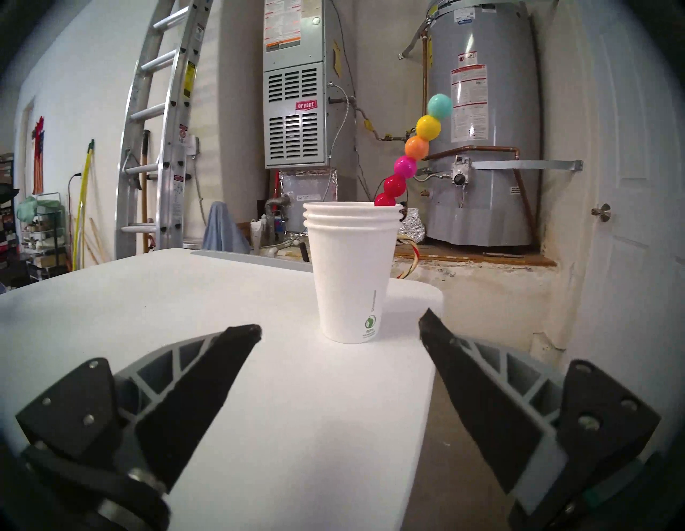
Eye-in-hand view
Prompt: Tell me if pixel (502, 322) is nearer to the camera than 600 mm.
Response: No.

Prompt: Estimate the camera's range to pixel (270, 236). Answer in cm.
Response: 161

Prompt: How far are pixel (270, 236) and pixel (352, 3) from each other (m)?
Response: 1.83

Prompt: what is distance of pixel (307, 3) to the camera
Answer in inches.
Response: 44

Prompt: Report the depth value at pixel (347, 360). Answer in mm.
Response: 215

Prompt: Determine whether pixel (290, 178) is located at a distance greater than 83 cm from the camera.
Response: Yes.

